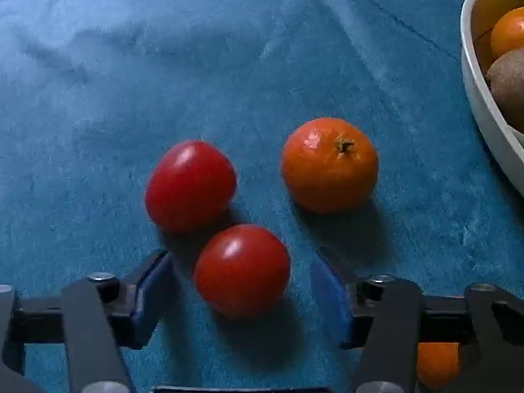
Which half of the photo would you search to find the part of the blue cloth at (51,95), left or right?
Left

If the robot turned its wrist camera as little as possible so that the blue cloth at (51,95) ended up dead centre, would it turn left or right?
Left

